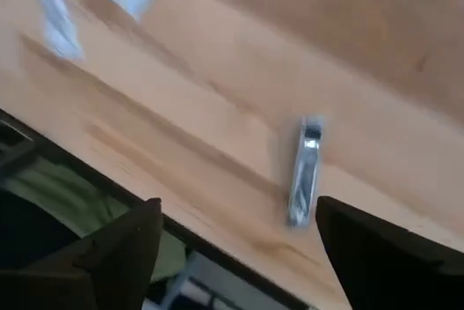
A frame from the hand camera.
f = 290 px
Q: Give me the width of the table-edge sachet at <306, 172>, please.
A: I'd say 1.6 cm.
